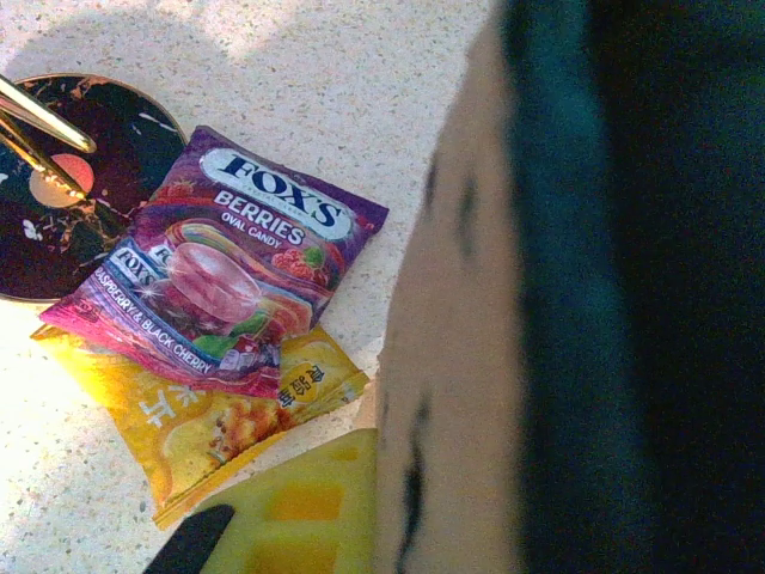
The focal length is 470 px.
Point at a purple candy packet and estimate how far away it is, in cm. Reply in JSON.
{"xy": [237, 254], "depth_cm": 25.4}
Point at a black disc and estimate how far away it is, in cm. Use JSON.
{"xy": [51, 245], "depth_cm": 27.0}
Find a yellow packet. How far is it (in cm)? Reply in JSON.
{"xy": [189, 437], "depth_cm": 24.5}
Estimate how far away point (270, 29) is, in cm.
35.3
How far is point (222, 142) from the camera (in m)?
0.291
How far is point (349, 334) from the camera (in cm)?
30.1
